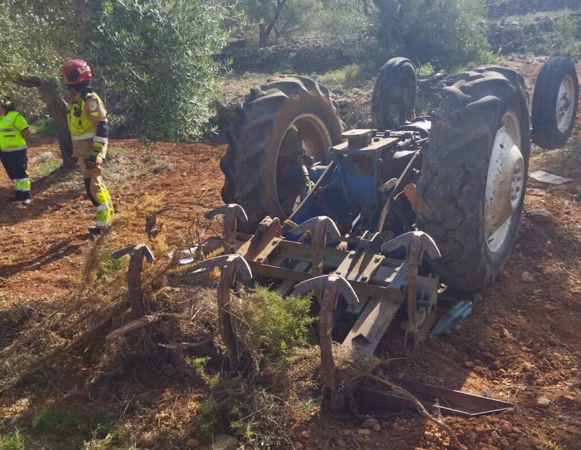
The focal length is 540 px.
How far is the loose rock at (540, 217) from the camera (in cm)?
551.2
